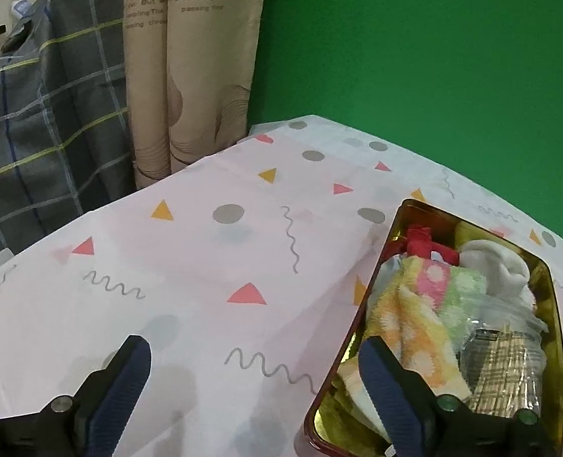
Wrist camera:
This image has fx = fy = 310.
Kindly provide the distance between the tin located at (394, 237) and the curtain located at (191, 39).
35.7 centimetres
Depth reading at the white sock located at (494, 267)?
21.0 centimetres
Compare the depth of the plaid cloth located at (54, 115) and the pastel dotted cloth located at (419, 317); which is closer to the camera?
the pastel dotted cloth
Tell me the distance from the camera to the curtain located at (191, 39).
35.7 centimetres
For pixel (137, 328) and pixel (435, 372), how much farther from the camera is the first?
6.5 centimetres
